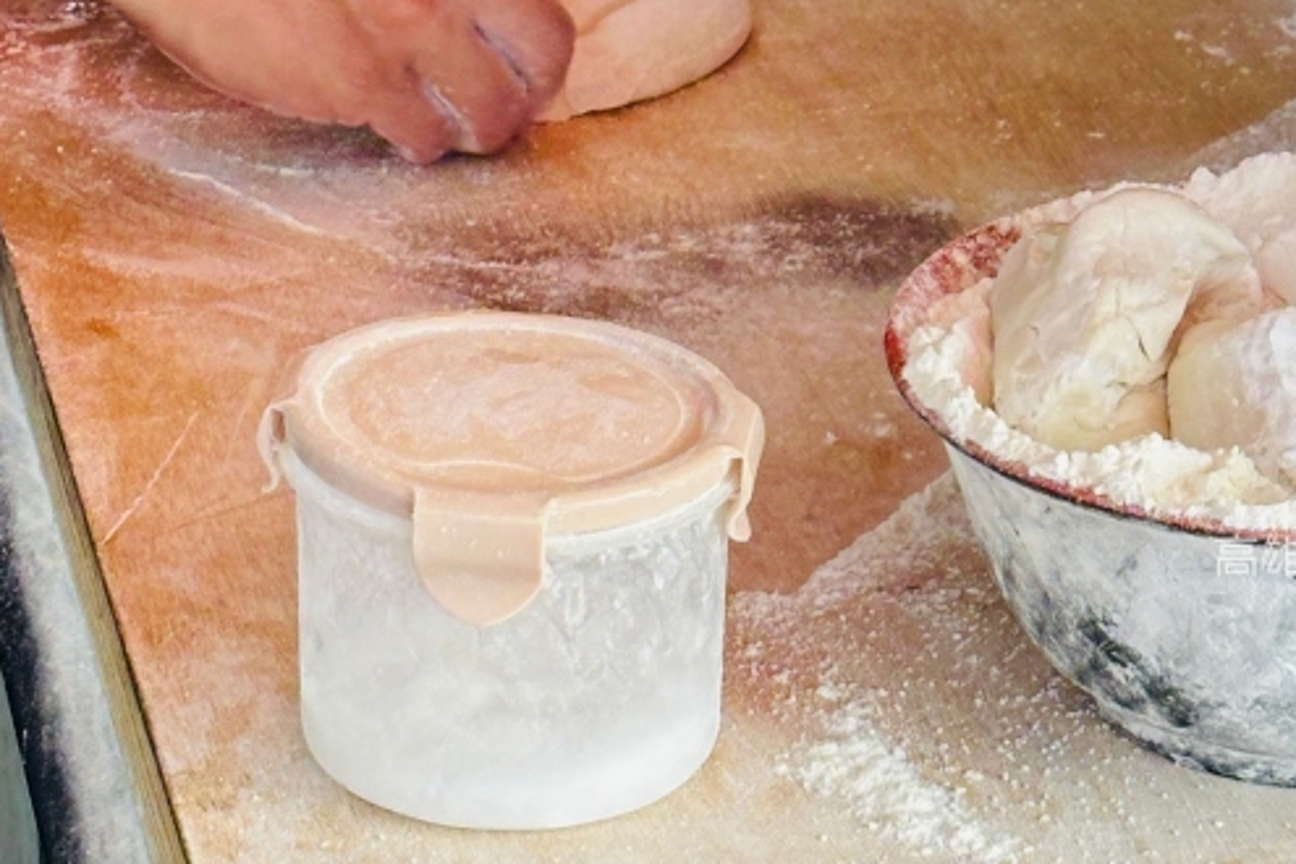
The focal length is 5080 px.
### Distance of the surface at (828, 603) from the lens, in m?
1.398 m

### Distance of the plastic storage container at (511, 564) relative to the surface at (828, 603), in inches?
5.8 in

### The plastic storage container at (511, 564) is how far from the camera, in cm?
128.0 cm

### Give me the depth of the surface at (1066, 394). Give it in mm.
1333 mm

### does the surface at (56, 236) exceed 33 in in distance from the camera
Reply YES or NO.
YES

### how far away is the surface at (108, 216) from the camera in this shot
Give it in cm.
158.5 cm

